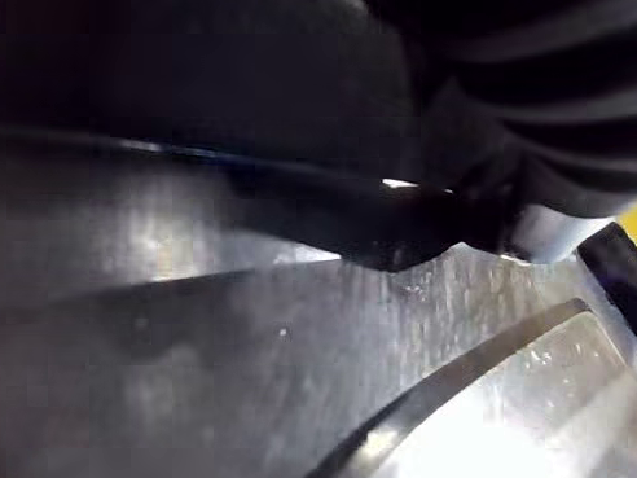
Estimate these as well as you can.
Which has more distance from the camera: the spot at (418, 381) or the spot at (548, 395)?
The spot at (548, 395) is more distant.
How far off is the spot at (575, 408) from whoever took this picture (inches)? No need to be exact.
Its depth is about 4 inches.
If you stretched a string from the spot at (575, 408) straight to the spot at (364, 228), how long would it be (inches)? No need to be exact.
3 inches
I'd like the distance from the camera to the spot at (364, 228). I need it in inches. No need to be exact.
Somewhere near 3 inches.
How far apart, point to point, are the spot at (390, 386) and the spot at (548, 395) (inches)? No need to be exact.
It's about 2 inches.
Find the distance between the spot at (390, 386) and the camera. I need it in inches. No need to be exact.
Close to 3 inches.
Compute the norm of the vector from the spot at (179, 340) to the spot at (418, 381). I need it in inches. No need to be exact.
~2 inches
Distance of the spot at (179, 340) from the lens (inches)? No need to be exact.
2 inches.
